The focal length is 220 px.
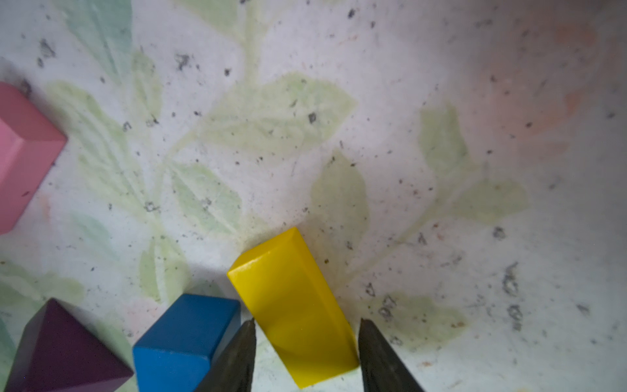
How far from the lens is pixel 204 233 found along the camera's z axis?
0.324ft

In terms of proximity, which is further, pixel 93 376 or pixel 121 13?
pixel 93 376

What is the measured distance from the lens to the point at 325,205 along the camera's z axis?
0.299 feet

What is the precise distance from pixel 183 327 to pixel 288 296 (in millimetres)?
46

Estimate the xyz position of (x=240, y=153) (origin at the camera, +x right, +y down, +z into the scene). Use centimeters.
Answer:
(-2.7, -2.0, 8.9)

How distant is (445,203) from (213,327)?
0.344ft

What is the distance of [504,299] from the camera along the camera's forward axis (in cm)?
9.5

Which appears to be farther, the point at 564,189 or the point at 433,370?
the point at 433,370

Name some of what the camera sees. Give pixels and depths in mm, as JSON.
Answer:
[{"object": "yellow block", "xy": [295, 305], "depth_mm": 85}]

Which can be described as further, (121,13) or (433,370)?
(433,370)

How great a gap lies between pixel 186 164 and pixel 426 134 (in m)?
0.096

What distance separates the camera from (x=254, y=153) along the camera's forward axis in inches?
3.48

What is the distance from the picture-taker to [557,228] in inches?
3.38

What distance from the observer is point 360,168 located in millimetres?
86

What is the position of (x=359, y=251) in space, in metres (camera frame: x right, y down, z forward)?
(0.022, 0.018, 0.095)

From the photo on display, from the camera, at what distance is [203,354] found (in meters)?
0.081

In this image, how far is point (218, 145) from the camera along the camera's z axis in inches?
3.49

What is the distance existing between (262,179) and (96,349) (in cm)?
12.6
